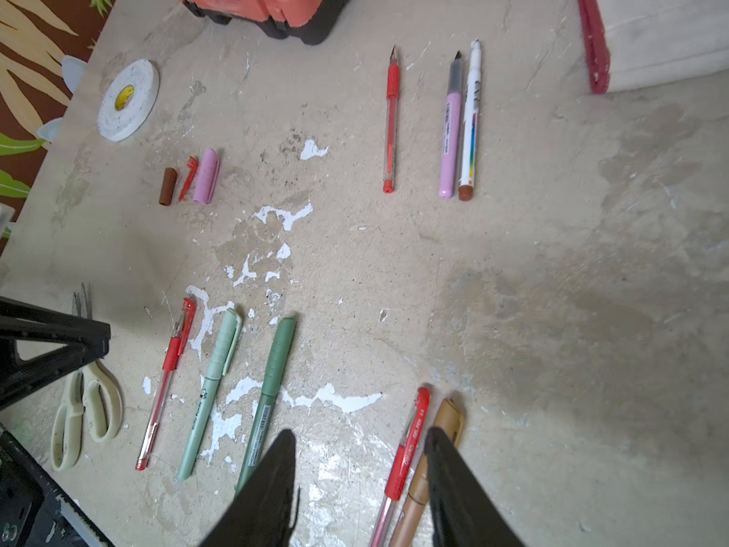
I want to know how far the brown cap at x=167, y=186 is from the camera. 35.5 cm.
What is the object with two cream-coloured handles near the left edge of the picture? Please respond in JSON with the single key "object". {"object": "scissors"}
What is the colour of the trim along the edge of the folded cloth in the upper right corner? Red
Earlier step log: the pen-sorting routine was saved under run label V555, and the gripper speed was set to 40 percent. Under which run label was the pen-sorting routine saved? Run label V555
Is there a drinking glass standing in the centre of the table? No, there is no drinking glass in the centre of the table.
